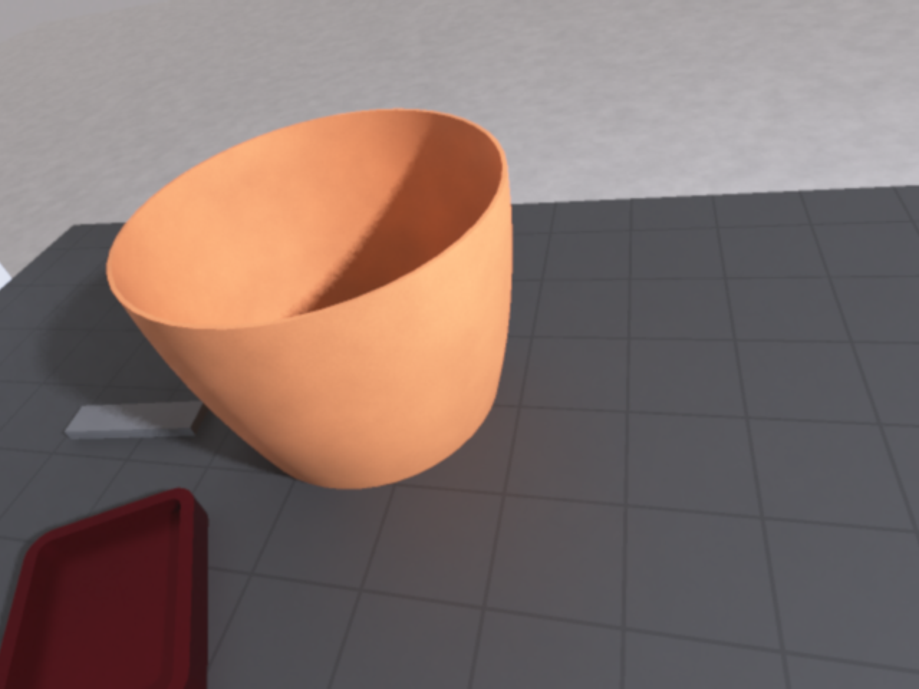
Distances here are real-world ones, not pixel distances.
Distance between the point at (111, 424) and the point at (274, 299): 9.7 centimeters
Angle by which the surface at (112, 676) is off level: 0°
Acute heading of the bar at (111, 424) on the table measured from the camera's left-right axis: 5°
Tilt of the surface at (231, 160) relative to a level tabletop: 88°
